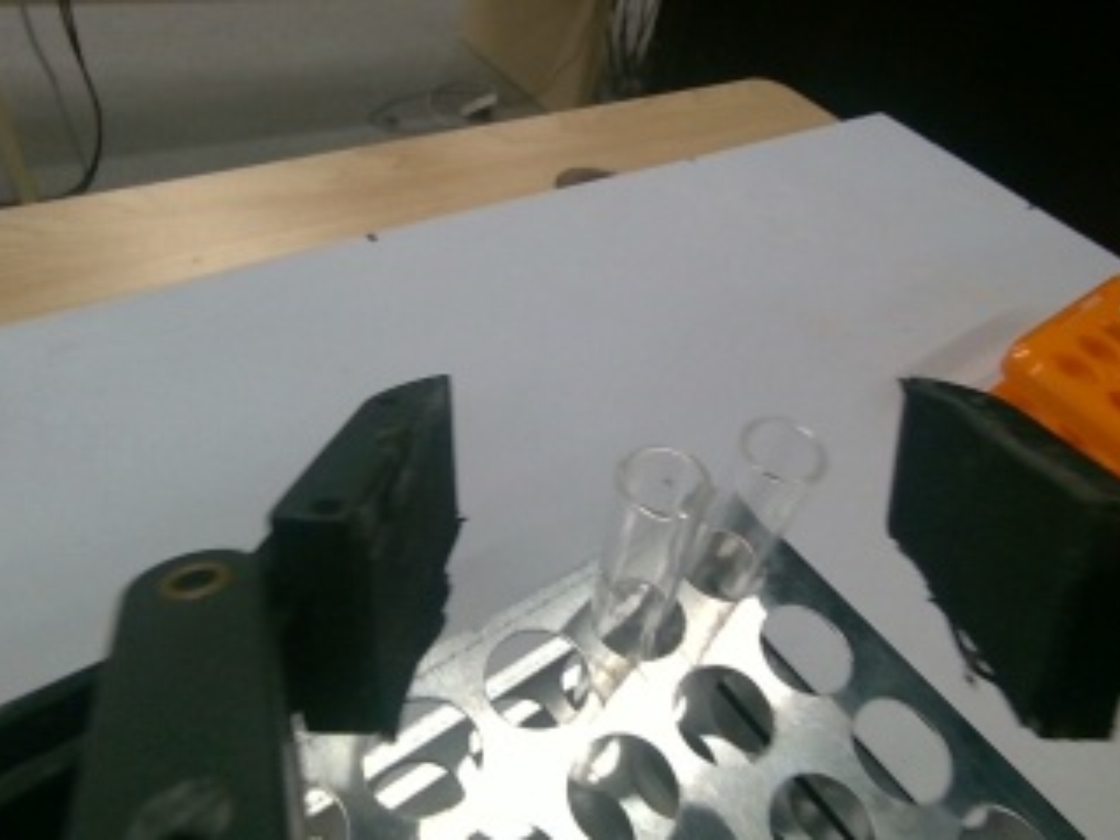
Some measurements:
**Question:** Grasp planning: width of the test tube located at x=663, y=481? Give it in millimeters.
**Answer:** 13mm

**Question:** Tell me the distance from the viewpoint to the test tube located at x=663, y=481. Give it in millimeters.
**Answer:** 121mm

